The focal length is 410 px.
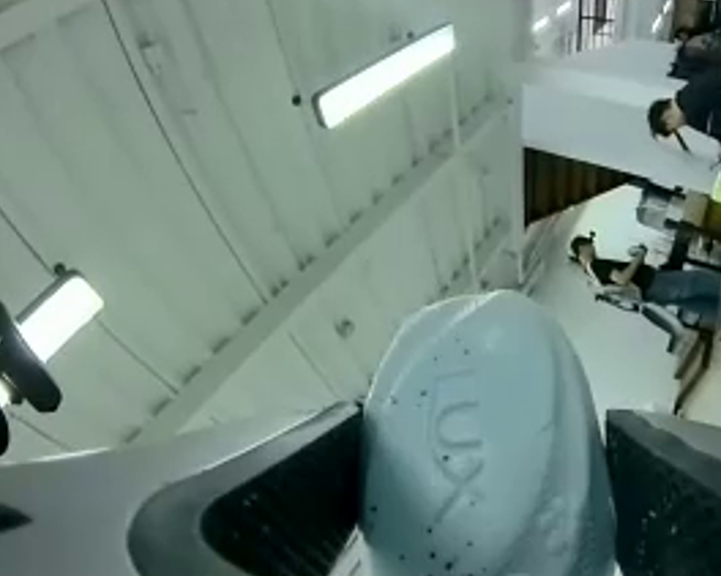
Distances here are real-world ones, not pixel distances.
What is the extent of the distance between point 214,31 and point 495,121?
268.6 cm

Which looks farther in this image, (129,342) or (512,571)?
(129,342)

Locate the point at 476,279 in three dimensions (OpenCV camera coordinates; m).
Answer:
(1.233, -0.069, 4.340)

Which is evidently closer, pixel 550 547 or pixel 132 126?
pixel 550 547

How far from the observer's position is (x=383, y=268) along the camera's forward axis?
3.36 meters

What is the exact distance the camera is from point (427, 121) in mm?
3021

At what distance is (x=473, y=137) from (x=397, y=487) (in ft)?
11.80

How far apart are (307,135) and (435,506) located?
2.40m

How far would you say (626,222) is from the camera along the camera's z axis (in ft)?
13.98

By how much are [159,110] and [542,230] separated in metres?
4.59

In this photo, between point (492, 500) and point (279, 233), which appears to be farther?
point (279, 233)

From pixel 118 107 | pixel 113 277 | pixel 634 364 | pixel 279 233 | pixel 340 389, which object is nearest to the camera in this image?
pixel 118 107

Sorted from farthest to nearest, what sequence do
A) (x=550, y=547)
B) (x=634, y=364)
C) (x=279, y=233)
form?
(x=634, y=364) → (x=279, y=233) → (x=550, y=547)

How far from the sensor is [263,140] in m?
2.09

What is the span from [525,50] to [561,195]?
197.4 centimetres

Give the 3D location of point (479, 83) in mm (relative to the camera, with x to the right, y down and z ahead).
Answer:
(1004, -1833, 3281)

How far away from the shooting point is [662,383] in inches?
163.78

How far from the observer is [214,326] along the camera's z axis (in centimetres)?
239.0

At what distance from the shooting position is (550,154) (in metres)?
4.06

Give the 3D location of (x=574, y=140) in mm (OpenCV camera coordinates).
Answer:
(2072, -1432, 3486)

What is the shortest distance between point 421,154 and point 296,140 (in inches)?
49.66

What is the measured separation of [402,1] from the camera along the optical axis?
227.4 cm

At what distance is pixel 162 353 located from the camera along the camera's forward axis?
220.3cm
